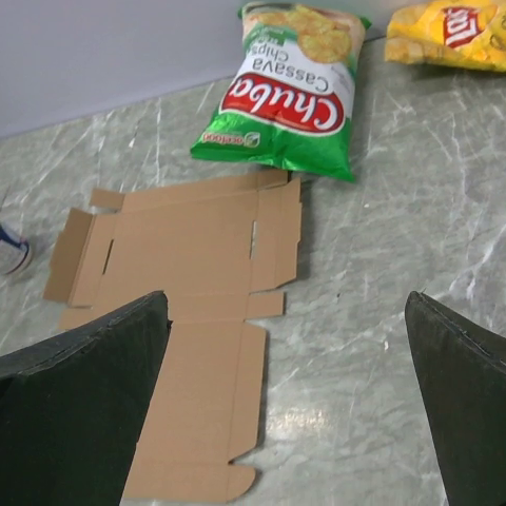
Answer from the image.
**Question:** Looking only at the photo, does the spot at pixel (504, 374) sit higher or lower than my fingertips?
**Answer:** In the photo, the spot at pixel (504, 374) appears lower than the fingertips.

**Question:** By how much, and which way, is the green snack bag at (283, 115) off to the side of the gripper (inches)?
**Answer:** I'd say 0.6 in left.

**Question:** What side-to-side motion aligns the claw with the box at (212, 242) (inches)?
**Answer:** Looks like 3.9 in left.

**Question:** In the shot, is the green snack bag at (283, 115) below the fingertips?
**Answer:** No.

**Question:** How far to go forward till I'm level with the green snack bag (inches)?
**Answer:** The green snack bag: 11.9 in.

